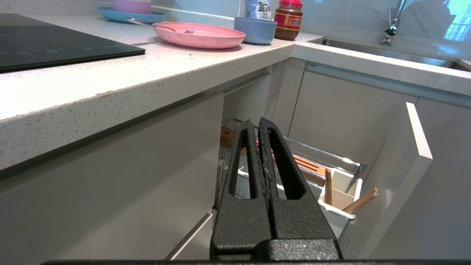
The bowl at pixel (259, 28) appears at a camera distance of 58.6cm.
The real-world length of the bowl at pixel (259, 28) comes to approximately 10.7cm.
